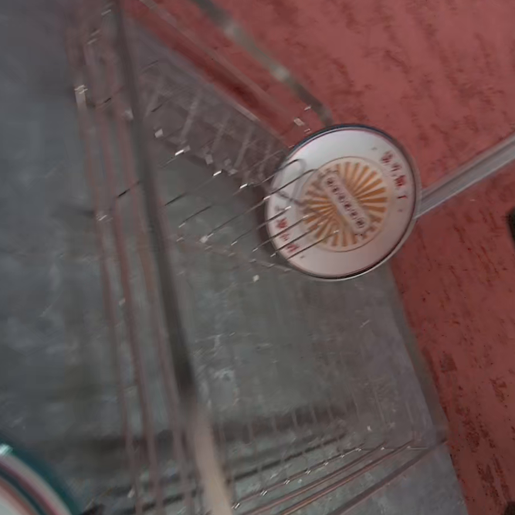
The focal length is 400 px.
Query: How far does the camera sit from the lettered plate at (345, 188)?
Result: 18.2 inches
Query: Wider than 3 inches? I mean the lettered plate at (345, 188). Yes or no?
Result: yes
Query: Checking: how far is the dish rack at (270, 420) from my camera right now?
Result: 14.5 inches
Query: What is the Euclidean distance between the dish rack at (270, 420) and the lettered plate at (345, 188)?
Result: 10.2 inches
